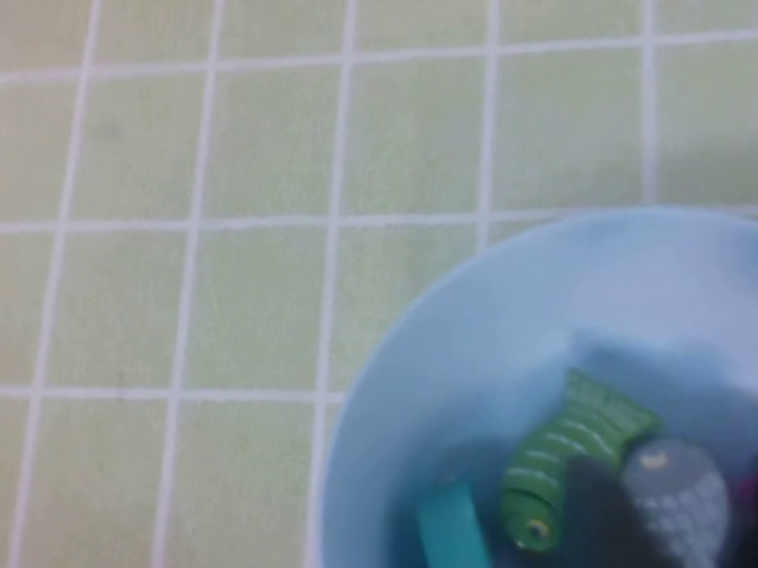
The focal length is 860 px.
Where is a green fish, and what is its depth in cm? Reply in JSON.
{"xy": [553, 455], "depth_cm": 19.4}
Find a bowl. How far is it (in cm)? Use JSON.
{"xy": [447, 327], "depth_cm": 19.3}
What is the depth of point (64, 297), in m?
0.25
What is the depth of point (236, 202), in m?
0.25
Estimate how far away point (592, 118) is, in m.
0.24
